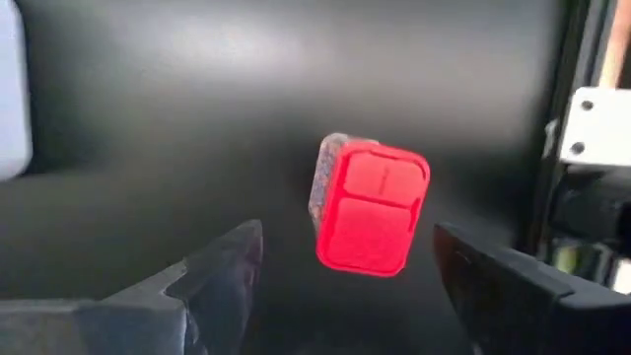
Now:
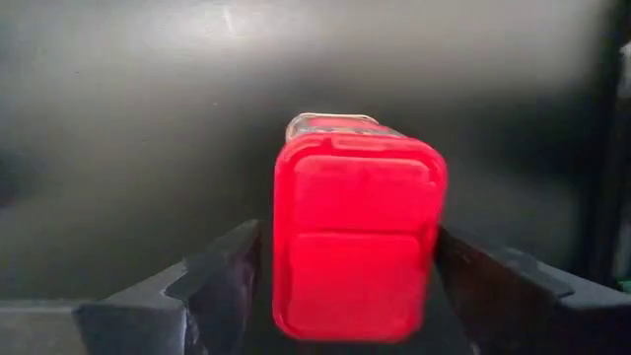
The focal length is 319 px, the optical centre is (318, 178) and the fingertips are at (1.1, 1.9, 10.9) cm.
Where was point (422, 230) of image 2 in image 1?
[414, 206]
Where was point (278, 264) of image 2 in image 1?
[327, 217]
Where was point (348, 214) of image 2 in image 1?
[374, 193]
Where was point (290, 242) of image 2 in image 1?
[338, 201]
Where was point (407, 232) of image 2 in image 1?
[406, 206]
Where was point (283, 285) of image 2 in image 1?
[327, 230]
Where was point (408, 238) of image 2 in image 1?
[406, 210]
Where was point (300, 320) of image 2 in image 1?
[335, 254]
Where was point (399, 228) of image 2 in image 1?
[402, 202]
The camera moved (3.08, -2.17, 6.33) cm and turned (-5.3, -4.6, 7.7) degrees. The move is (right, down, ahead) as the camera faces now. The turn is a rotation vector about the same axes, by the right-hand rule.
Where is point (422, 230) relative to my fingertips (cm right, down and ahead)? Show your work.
Match in image 1: (414, 206)
Lens distortion: small
With the camera's turn undone = (414, 206) rotated by (5.3, 4.6, -7.7) degrees = (443, 162)
Disparity in y = 162 - 230 = -68 px
Pixels from centre = 162 - 178 = -16 px
Depth = (focal length * move down - pixels from centre * move ahead) / disparity = (319 * (-2.17) - (-16) * 6.33) / (-68) = (-692.23 - (-101.28)) / (-68) = -590.95 / (-68) = 8.7 cm
Right of the camera = (x - centre x) * depth / focal length = (422 - 318) * 8.7 / 319 = 2.8 cm
Down from the camera = (y - centre y) * depth / focal length = (230 - 178) * 8.7 / 319 = 1.4 cm
From the fingertips = (right, down, depth) - fingertips = (2.8, 1.4, 8.7) - (1.1, 1.9, 10.9) = (1.7, -0.5, -2.2) cm
Between the fingers? maybe
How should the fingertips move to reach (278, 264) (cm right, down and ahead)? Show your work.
Match in image 1: (327, 217)
Lens distortion: small
With the camera's turn undone = (327, 217) rotated by (5.3, 4.6, -7.7) degrees = (356, 184)
Disparity in y = 184 - 264 = -80 px
Pixels from centre = 184 - 178 = 6 px
Depth = (focal length * move down - pixels from centre * move ahead) / disparity = (319 * (-2.17) - 6 * 6.33) / (-80) = (-692.23 - 37.98) / (-80) = -730.21 / (-80) = 9.1 cm
Right of the camera = (x - centre x) * depth / focal length = (278 - 318) * 9.1 / 319 = -1.1 cm
Down from the camera = (y - centre y) * depth / focal length = (264 - 178) * 9.1 / 319 = 2.5 cm
From the fingertips = (right, down, depth) - fingertips = (-1.1, 2.5, 9.1) - (1.1, 1.9, 10.9) = (-2.2, 0.6, -1.8) cm
Between the fingers? maybe
